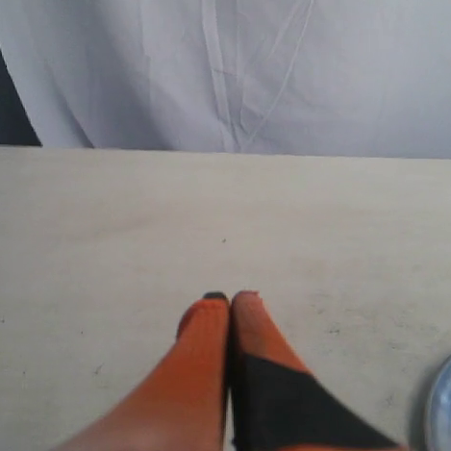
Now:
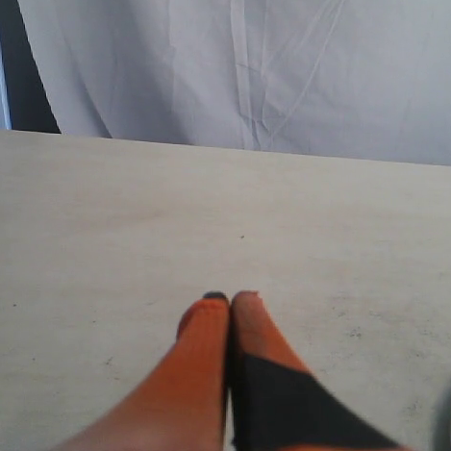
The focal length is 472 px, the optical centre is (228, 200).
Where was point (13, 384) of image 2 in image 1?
[5, 399]
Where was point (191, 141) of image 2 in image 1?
[173, 147]
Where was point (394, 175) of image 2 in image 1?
[370, 172]
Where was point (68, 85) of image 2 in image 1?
[47, 97]
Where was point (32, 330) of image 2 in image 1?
[21, 345]
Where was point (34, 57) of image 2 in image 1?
[10, 71]
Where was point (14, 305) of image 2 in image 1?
[2, 322]
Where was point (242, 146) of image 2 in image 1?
[223, 149]
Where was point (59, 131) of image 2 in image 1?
[40, 144]
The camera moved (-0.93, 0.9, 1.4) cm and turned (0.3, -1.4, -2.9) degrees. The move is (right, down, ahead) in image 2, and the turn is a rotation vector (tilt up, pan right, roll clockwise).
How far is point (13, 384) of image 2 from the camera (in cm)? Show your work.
Match in image 1: (5, 399)
Lens distortion: small
Corrected for the turn = (5, 399) rotated by (-0.3, 1.4, 2.9) degrees = (9, 388)
Shift in x = 9 - 13 = -4 px, too small to triangulate
Depth by eye ≈ 31.5 cm
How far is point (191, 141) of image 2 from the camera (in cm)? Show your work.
Match in image 1: (173, 147)
Lens distortion: small
Corrected for the turn = (173, 147) rotated by (-0.3, 1.4, 2.9) degrees = (187, 147)
Shift in y = 147 - 141 = 6 px, too small to triangulate
Depth by eye ≈ 82.2 cm
